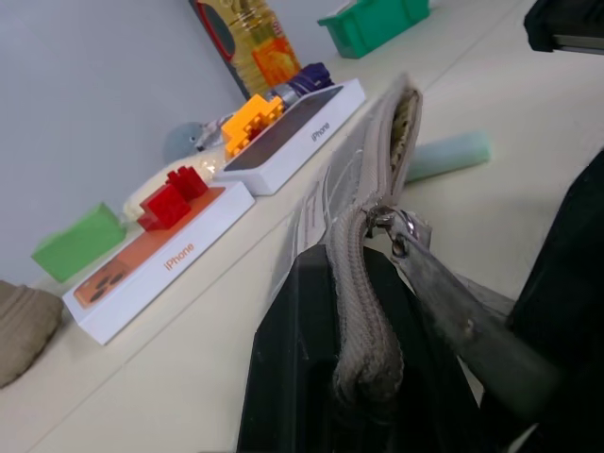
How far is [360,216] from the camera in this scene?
8.3 cm

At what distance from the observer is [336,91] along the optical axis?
410 millimetres

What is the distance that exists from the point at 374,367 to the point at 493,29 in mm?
453

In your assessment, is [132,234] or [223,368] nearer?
[223,368]

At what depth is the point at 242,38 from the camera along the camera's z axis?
549 millimetres

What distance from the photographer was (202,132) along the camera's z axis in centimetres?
54.5

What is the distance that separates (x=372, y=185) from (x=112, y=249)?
18.07 inches

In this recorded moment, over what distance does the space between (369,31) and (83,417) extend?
614 mm

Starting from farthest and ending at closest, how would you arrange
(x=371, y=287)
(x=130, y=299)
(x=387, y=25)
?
(x=387, y=25), (x=130, y=299), (x=371, y=287)

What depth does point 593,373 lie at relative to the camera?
0.067 metres

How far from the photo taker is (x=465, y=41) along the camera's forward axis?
41.2 cm

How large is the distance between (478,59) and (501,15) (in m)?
0.125

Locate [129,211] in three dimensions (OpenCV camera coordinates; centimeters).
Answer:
(-22.4, -2.0, 48.3)

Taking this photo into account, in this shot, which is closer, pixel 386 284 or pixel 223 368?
pixel 386 284

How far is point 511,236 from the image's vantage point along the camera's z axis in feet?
0.533

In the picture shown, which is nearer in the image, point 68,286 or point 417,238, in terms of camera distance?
point 417,238

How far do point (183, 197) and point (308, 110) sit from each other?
6.44 inches

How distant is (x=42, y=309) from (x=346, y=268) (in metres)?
0.364

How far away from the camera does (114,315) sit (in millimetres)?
286

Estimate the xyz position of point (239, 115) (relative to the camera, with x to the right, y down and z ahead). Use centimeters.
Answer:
(-7.1, -12.8, 42.4)

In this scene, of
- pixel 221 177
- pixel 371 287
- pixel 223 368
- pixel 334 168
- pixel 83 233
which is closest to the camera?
pixel 371 287

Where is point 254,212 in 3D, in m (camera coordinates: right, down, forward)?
(-0.043, -0.013, 0.337)

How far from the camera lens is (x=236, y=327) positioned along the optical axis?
0.707 ft
